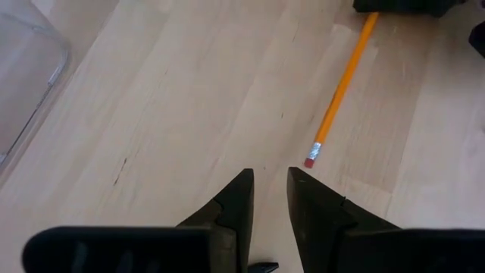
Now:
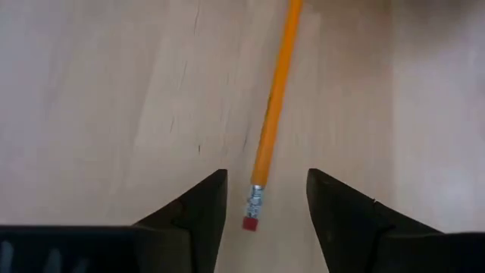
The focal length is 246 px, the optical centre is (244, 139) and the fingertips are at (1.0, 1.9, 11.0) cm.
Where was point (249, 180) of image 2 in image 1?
[313, 139]
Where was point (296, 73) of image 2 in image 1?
[353, 84]
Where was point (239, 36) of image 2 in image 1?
[320, 51]
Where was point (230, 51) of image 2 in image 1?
[313, 59]
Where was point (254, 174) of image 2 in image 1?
[316, 136]
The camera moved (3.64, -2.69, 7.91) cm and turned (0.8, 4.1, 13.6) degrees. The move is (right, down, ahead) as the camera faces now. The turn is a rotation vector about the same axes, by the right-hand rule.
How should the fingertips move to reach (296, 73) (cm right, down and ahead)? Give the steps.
Match in image 1: (353, 84)
Lens distortion: small
Without the rotation = (353, 84) rotated by (-0.8, -4.1, -13.6) degrees = (317, 68)
Parallax in x = 317 - 296 = 21 px
Pixels from centre = 317 - 244 = 73 px
Depth = (focal length * move right - pixels from centre * move ahead) / parallax = (246 * 3.64 - 73 * 7.91) / 21 = (895.44 - 577.43) / 21 = 318.01 / 21 = 15.1 cm
Right of the camera = (x - centre x) * depth / focal length = (296 - 244) * 15.1 / 246 = 3.2 cm
Down from the camera = (y - centre y) * depth / focal length = (73 - 139) * 15.1 / 246 = -4.1 cm
Offset = (right, down, depth) - fingertips = (3.2, -4.1, 15.1) - (1.0, 1.9, 11.0) = (2.2, -6.0, 4.1) cm
Between the fingers? no
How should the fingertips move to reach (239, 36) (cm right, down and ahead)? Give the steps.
Match in image 1: (320, 51)
Lens distortion: small
Without the rotation = (320, 51) rotated by (-0.8, -4.1, -13.6) degrees = (279, 43)
Parallax in x = 279 - 239 = 40 px
Pixels from centre = 279 - 244 = 35 px
Depth = (focal length * move right - pixels from centre * move ahead) / parallax = (246 * 3.64 - 35 * 7.91) / 40 = (895.44 - 276.85) / 40 = 618.59 / 40 = 15.5 cm
Right of the camera = (x - centre x) * depth / focal length = (239 - 244) * 15.5 / 246 = -0.3 cm
Down from the camera = (y - centre y) * depth / focal length = (36 - 139) * 15.5 / 246 = -6.5 cm
Offset = (right, down, depth) - fingertips = (-0.3, -6.5, 15.5) - (1.0, 1.9, 11.0) = (-1.3, -8.4, 4.5) cm
Between the fingers? no
